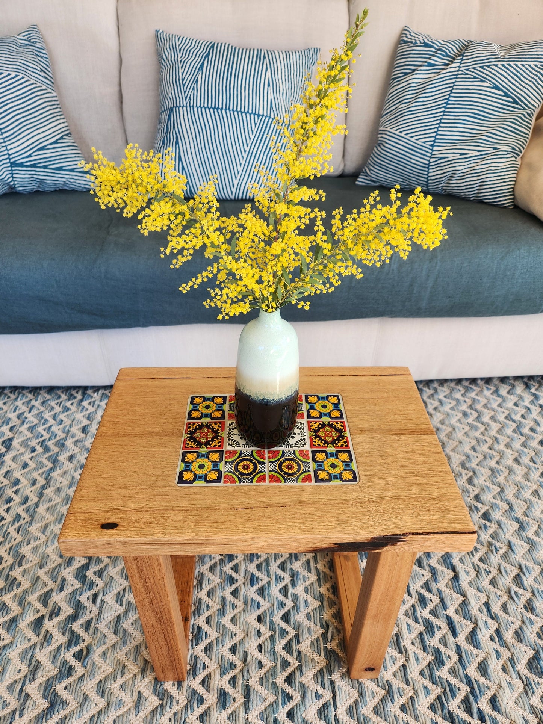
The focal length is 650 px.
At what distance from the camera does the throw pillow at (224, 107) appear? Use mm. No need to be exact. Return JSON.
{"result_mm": 1794}
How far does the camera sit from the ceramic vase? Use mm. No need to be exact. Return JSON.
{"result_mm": 1022}
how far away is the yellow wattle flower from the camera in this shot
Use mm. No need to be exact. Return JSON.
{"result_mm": 918}
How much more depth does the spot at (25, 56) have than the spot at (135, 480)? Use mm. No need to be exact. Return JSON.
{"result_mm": 816}
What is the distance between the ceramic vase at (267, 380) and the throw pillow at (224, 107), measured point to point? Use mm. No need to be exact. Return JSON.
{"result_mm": 1074}
